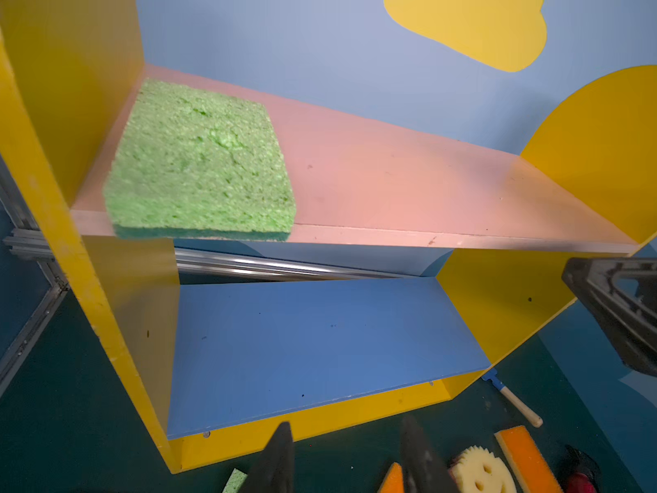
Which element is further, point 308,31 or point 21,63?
point 308,31

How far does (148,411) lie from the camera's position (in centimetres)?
23.2

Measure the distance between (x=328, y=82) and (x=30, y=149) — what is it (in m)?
0.38

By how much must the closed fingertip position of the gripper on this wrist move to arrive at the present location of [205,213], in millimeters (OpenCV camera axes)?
(-54, -72, 29)

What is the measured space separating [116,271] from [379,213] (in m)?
0.16

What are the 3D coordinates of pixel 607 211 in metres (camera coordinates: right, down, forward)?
(0.341, -0.039, 0.323)

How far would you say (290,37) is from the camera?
0.39m

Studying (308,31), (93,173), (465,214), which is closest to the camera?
(93,173)

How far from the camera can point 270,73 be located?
1.345 feet

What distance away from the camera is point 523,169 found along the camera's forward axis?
1.232 ft

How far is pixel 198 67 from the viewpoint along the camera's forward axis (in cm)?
40.2

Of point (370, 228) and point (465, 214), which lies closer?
point (370, 228)

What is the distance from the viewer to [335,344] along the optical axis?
408 mm

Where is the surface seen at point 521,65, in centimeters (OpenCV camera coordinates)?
(29.4, -25.3, 42.8)

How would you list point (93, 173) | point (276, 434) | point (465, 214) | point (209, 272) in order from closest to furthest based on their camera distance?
point (276, 434) → point (93, 173) → point (465, 214) → point (209, 272)

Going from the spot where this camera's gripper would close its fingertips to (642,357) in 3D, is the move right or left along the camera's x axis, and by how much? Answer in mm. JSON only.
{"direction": "right", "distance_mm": 172}

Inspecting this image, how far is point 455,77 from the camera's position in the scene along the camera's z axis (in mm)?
432

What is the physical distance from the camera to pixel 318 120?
273 millimetres

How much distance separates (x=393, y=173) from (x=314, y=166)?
0.233ft

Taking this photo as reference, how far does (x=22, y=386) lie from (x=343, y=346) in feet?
1.50

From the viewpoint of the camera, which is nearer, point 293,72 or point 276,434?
point 276,434

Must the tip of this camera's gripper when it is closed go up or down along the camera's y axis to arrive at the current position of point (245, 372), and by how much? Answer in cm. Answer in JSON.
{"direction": "down", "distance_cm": 9.1}

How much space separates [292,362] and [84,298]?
0.27 metres

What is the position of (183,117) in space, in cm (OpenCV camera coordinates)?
(-7.1, -5.9, 14.8)

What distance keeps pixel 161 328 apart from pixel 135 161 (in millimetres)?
214

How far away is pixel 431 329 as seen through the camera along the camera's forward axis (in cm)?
47.9

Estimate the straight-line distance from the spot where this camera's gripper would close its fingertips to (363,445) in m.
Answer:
0.44
